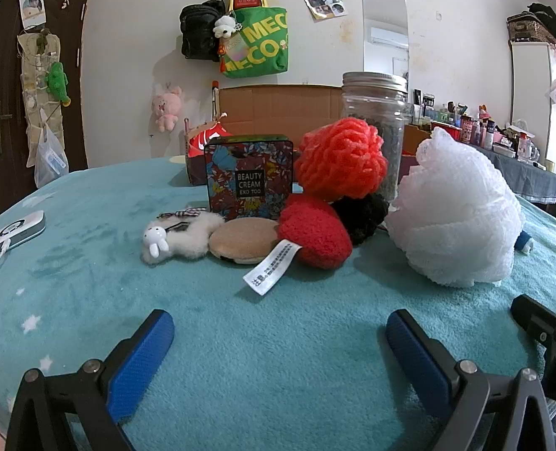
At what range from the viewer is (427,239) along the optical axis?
120 millimetres

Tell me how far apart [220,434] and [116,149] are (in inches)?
67.45

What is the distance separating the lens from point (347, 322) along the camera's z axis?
11.2 centimetres

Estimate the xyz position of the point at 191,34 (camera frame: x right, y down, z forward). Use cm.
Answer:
(-41.5, -92.9, 93.3)

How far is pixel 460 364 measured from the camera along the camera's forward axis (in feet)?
0.19

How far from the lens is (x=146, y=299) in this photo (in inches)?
4.84

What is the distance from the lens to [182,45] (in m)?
1.02

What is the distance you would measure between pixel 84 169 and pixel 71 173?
1.16 metres

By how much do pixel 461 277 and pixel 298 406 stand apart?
0.11m

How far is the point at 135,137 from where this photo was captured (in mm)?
1321

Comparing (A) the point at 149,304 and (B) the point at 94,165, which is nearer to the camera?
(A) the point at 149,304

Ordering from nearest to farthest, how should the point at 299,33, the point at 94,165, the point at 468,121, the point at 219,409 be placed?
the point at 219,409 < the point at 468,121 < the point at 299,33 < the point at 94,165

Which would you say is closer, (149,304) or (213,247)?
(149,304)

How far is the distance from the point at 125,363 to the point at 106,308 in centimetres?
6.4

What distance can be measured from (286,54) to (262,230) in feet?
3.97

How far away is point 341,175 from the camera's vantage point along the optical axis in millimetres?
144

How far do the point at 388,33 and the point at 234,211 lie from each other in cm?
158.3

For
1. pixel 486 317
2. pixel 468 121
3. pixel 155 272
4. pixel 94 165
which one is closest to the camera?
pixel 486 317

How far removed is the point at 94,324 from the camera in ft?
0.33

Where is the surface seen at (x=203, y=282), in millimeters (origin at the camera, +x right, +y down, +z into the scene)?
(-42, 32, 139)

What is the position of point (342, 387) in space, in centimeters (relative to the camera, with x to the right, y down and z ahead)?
(2.5, 6.1, 8.1)

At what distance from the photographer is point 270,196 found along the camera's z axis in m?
0.21

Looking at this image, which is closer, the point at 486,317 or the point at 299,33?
the point at 486,317
